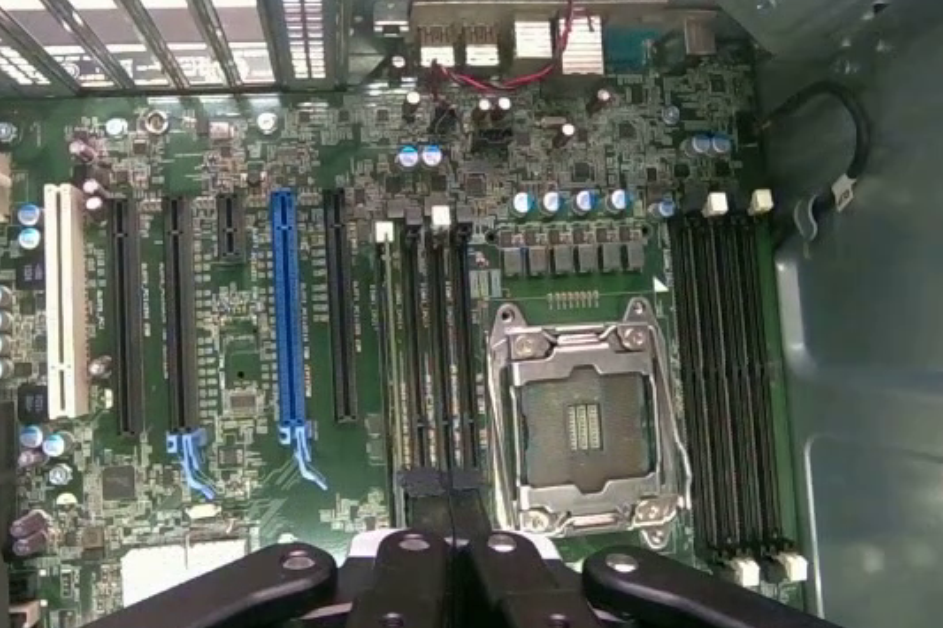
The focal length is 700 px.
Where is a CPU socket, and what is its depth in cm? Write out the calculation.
Location: (588, 450)
Edges: (585, 324), (591, 530)
Apparent size = √((591 - 585)² + (530 - 324)²) = 206 px
Real size ≈ 8.3 cm
Distance = focal length × real size / apparent size = 700 × 8.3 / 206 = 28.2 cm
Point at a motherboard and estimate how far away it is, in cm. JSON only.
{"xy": [269, 306], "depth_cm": 27.5}
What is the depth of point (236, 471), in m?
0.269
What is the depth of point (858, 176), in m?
0.253
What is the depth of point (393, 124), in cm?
28.7
